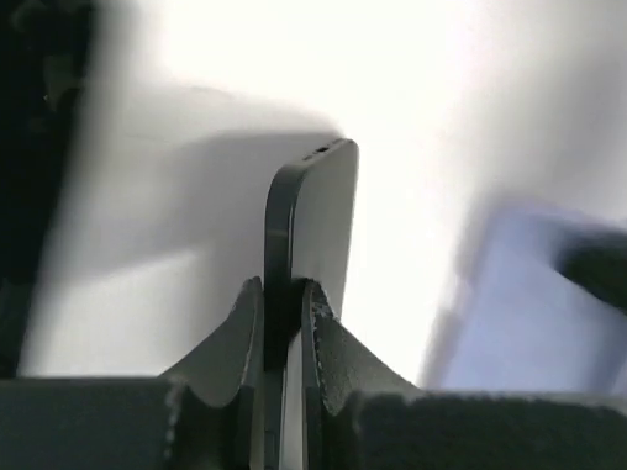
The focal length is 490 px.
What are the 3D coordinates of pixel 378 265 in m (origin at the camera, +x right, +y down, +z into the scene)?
(0.024, 0.012, 0.185)

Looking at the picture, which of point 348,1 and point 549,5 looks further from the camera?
point 549,5

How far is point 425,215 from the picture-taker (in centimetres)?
18.2

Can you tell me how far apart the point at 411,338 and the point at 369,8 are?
0.130m

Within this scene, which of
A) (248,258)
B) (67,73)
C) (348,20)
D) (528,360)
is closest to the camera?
(67,73)

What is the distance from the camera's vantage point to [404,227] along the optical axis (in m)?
0.181

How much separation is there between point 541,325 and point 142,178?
0.613 feet

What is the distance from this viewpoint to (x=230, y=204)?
0.156 m

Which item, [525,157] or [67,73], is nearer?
[67,73]

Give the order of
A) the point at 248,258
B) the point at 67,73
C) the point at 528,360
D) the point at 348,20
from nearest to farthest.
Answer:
the point at 67,73, the point at 348,20, the point at 248,258, the point at 528,360

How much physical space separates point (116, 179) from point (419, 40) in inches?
4.05

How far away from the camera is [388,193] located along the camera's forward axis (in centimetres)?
17.3

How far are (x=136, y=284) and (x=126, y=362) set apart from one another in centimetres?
3.2

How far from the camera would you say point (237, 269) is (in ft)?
0.547

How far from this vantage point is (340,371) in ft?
0.264

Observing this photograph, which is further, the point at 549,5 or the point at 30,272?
the point at 549,5

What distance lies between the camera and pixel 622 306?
19.3 centimetres

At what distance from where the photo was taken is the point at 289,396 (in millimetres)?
123

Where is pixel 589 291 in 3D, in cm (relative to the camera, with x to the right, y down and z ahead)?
(11.3, 2.3, 20.3)

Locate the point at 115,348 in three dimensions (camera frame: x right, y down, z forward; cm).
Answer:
(-6.9, 3.9, 16.5)

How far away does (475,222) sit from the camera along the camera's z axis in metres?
0.191

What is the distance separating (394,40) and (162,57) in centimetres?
7.0

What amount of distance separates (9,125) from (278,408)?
101 millimetres
